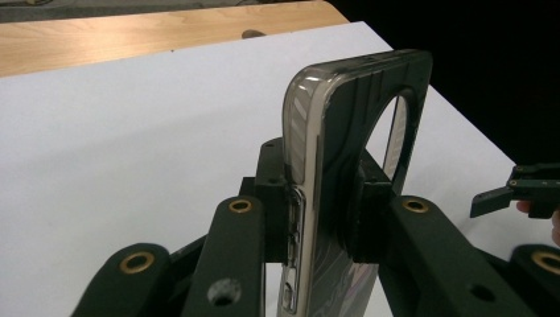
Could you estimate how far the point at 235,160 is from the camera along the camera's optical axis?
0.293 metres

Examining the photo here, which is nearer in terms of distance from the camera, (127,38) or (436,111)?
(127,38)

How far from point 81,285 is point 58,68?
239 millimetres

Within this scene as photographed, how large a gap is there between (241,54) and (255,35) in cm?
9.5

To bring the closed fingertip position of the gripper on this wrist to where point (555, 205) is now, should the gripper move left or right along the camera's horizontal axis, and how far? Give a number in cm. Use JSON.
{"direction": "right", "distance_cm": 25.2}

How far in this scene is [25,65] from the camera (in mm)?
295

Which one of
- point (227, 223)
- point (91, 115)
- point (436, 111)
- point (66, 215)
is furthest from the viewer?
point (436, 111)

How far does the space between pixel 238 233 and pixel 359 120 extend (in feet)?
0.144

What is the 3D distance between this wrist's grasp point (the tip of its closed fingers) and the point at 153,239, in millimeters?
170

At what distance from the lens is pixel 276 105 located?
356mm

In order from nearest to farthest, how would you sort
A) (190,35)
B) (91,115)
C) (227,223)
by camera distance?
(227,223), (91,115), (190,35)

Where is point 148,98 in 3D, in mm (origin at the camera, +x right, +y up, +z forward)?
(-137, 63, 298)

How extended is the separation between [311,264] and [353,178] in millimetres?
28

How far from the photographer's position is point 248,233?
0.211 feet

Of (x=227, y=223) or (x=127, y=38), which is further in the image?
(x=127, y=38)

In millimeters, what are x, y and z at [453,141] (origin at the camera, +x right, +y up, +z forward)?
(268, 26, 439)

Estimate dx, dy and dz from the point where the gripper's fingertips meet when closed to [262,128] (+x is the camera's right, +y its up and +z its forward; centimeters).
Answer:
(-3.0, 3.6, 21.6)

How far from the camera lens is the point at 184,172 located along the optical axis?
10.51 inches

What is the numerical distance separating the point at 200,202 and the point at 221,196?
0.79 inches

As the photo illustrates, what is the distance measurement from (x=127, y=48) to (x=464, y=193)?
0.475 meters

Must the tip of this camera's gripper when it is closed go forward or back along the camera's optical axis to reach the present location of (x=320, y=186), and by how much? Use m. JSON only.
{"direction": "back", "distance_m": 0.037}

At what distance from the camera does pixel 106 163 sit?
0.811 feet

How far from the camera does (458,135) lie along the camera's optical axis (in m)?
0.455

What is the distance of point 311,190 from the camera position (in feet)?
0.246

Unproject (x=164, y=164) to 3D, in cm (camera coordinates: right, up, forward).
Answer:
(-10.7, -0.5, 26.5)

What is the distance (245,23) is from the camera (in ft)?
1.534

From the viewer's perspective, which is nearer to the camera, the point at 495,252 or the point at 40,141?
the point at 40,141
